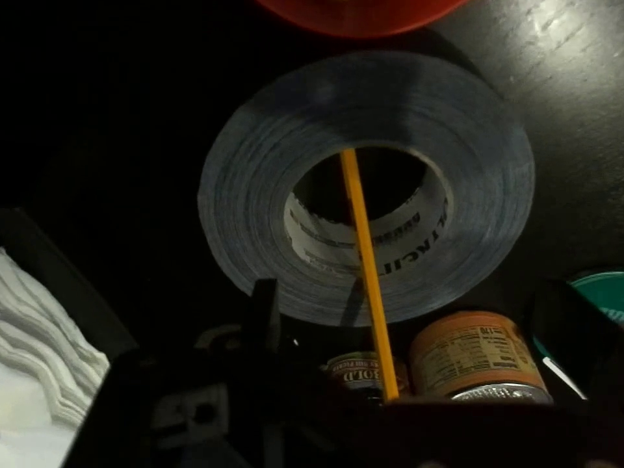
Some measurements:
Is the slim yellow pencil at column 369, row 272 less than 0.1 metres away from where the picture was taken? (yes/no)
No.
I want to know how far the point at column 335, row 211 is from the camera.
Looking through the camera, the point at column 335, row 211 is about 0.278 metres away.
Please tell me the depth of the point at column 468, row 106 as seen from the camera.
Measured from the camera, the point at column 468, row 106 is 0.184 metres away.
